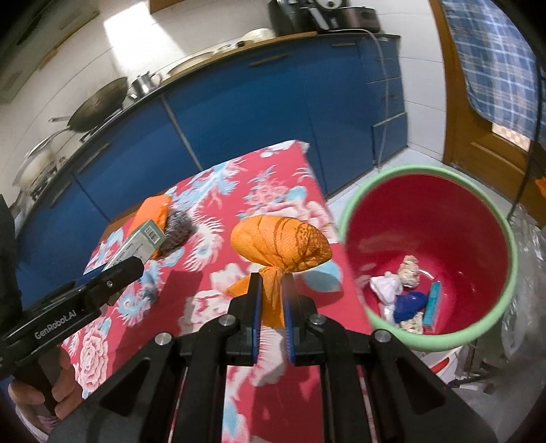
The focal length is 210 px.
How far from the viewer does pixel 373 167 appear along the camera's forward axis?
1.091m

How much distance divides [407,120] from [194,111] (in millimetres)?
1255

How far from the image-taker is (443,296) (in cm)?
30.3

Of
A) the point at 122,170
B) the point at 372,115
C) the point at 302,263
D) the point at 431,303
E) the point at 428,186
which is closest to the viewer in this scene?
the point at 302,263

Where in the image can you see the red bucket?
[443,344]

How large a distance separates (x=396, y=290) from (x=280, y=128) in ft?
2.129

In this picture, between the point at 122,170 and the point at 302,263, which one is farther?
the point at 122,170

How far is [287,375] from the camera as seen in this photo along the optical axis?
130 mm

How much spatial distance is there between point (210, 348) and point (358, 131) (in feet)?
3.530

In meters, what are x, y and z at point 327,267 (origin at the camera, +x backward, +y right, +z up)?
(-0.185, 0.051, -0.038)

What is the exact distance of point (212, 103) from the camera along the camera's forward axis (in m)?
0.563

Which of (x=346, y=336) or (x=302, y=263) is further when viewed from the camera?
(x=302, y=263)

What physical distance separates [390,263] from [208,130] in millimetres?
640

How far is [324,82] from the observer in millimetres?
680

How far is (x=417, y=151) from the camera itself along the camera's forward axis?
3.592ft

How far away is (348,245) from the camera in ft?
0.856

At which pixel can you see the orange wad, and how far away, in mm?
(279, 243), 119 mm

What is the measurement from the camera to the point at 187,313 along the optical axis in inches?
7.84

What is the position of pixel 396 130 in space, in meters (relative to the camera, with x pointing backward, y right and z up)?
(-1.014, 0.761, 0.586)
